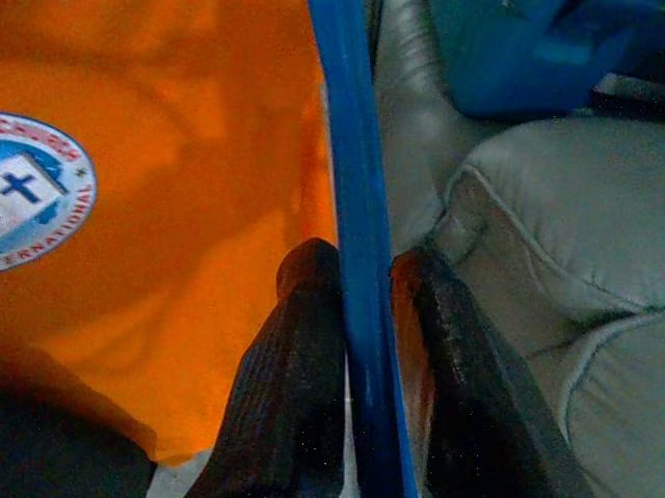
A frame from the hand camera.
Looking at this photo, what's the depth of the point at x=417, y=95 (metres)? Looks like 0.55 metres.
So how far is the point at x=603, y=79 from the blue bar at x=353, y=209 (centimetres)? 48 centimetres
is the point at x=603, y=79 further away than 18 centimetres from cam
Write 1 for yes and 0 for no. 1
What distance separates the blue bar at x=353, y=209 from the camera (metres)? Its depth is about 0.08 metres.
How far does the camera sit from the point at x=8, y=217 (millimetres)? The depth is 174 millimetres.
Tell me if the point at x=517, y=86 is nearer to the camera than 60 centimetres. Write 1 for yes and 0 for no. 1
